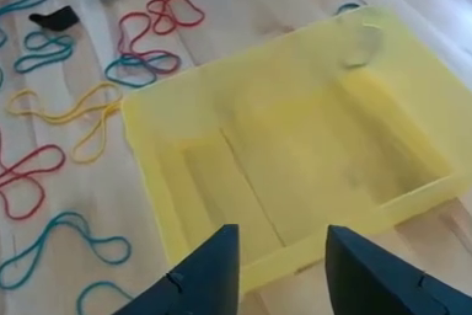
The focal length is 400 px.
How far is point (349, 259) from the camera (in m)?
0.087
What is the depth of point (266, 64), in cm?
36.9
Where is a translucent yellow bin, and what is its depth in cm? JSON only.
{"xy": [322, 131], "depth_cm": 37.5}
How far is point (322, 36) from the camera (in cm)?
37.1
